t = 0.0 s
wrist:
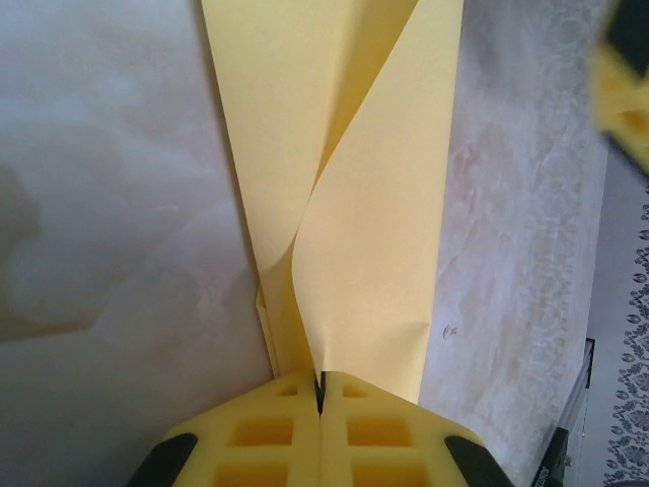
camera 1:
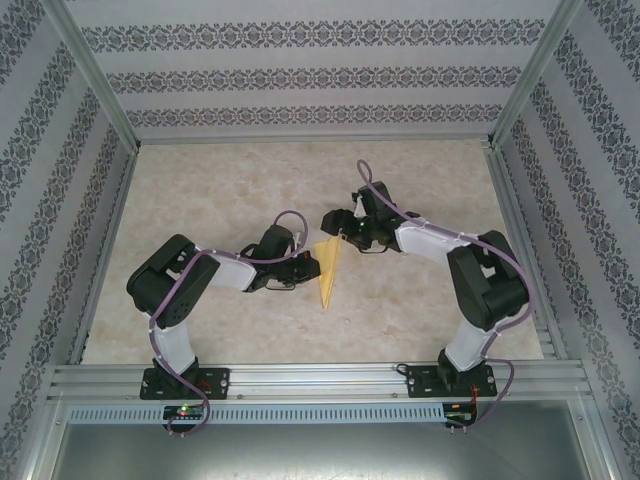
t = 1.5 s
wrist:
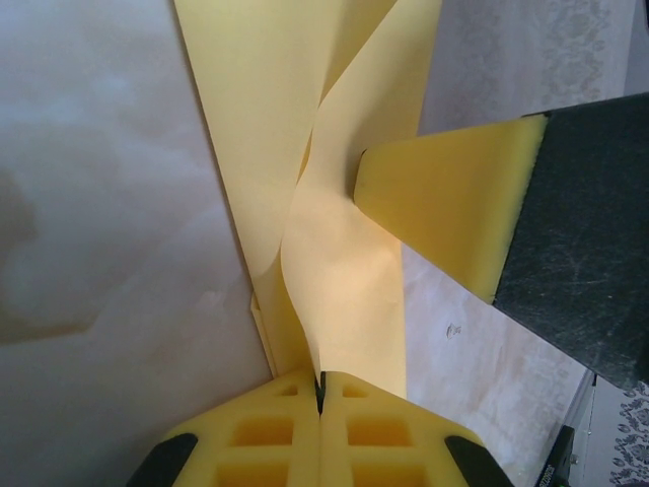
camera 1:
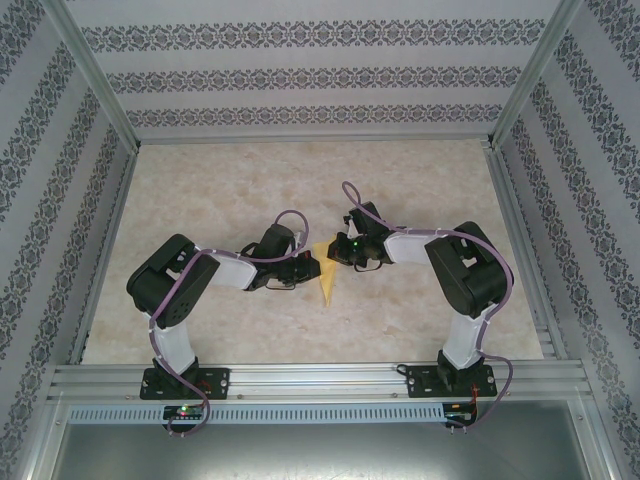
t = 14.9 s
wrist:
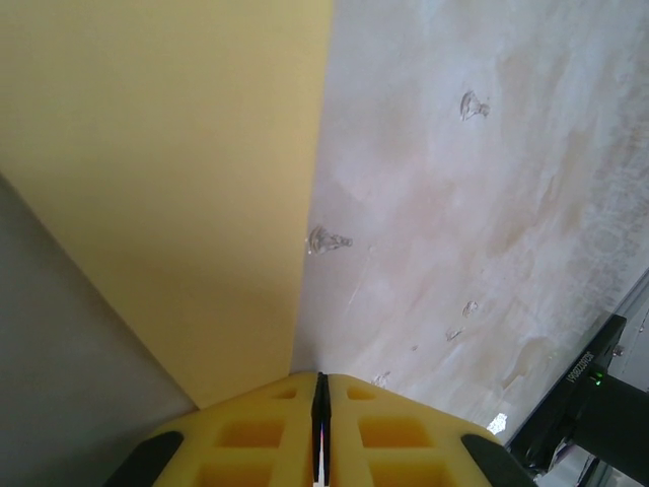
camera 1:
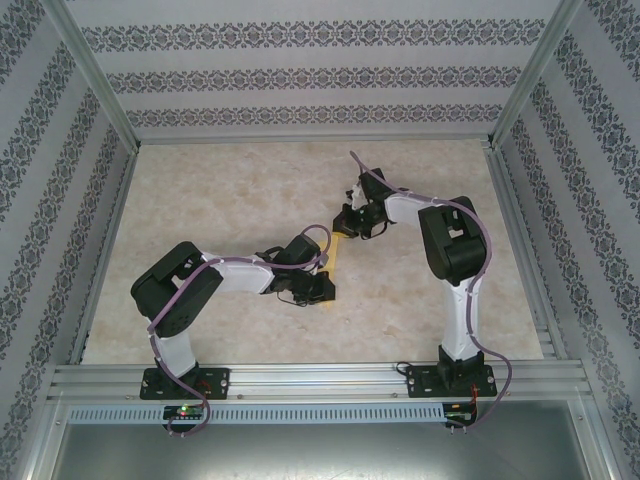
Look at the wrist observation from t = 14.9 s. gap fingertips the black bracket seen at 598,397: 308 millimetres
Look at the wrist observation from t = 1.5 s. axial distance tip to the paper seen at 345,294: 16 millimetres
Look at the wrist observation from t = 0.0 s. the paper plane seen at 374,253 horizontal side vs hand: right
